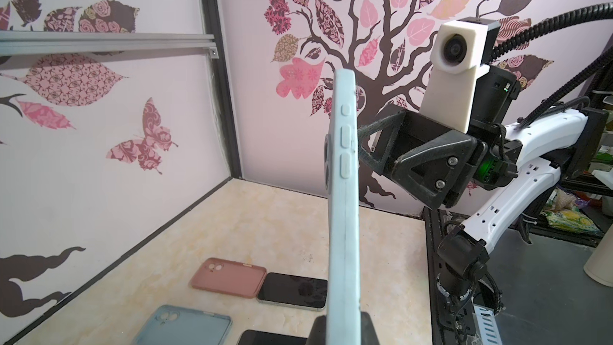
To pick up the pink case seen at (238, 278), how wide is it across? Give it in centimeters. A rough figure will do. Close to 7cm.
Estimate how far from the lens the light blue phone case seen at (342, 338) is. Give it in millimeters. The light blue phone case seen at (342, 338) sits about 68mm away.
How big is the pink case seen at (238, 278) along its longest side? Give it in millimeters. Around 156mm, longest side.
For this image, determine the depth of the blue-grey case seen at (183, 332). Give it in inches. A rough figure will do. The camera is 17in from the blue-grey case seen at (183, 332).
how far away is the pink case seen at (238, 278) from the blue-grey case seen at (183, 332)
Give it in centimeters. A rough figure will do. Straight line: 13cm.
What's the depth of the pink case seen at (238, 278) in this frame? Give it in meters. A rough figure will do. 0.54m or so.
